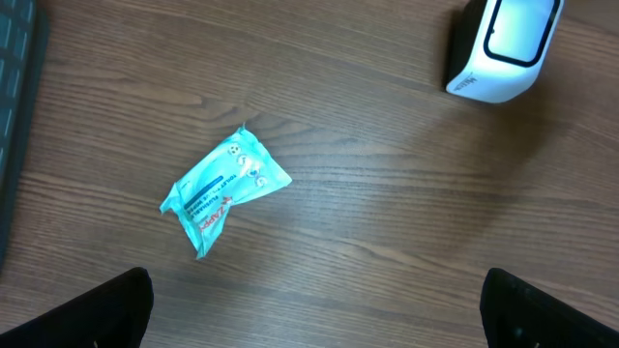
For the fingers to point straight at the white scanner at (504,30), how much horizontal and vertical travel is needed? Answer in a sentence. Slide 213 mm right and 64 mm up.
How far off are the gripper fingertips from the teal packet at (237,174)? Answer in a sentence. The gap is 247 mm.
How far past the fingertips, in the pointing direction, is the white scanner at (504,30)? Tell me briefly. 307 mm or so.
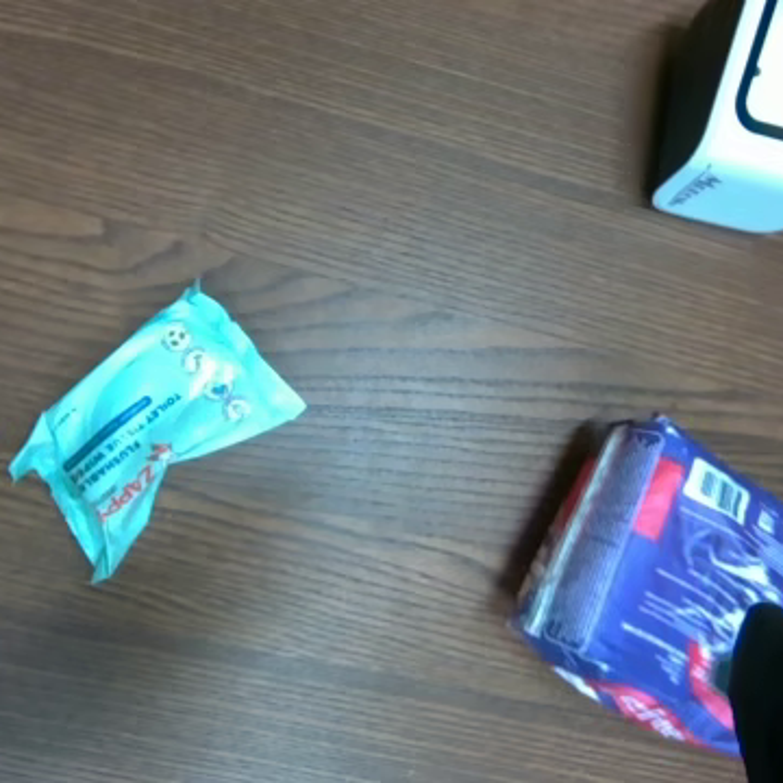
How far off are the gripper fingertips from the teal packet at (183,392)? Answer in a sentence. The gap is 248 mm.
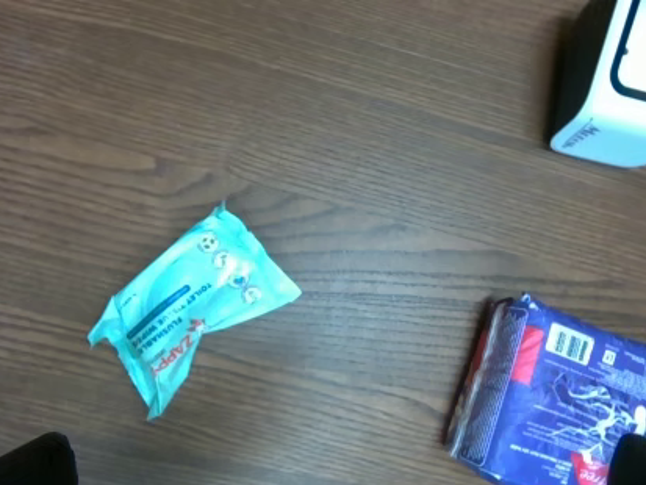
How far off are the gripper fingertips from the teal packet at (213,282)? Answer in a sentence. The gap is 247 mm.
